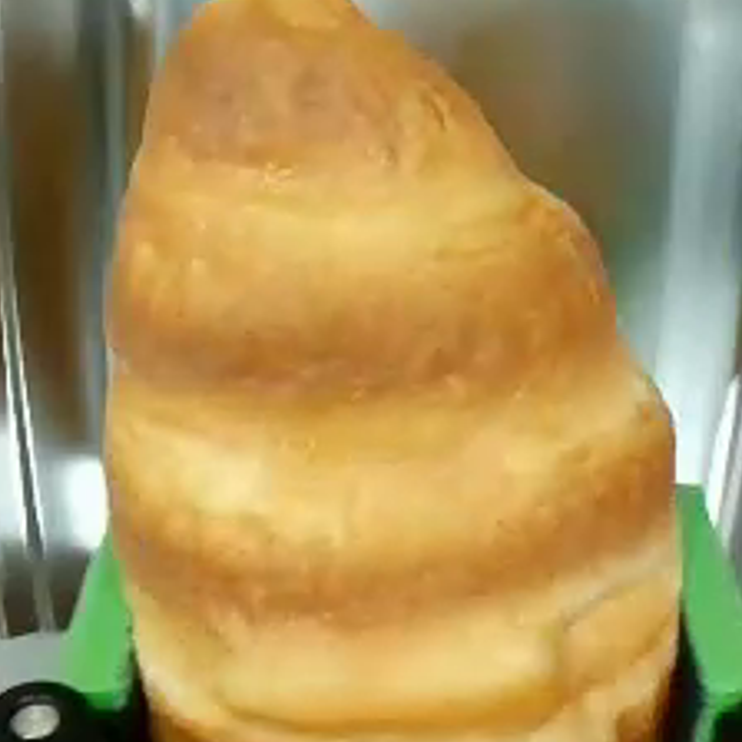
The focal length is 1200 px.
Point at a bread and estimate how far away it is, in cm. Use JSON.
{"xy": [392, 452], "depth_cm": 9.7}
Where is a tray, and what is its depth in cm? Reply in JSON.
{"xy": [710, 4], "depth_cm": 17.5}
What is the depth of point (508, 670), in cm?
9.6
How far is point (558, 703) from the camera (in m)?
0.099
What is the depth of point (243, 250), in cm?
9.9
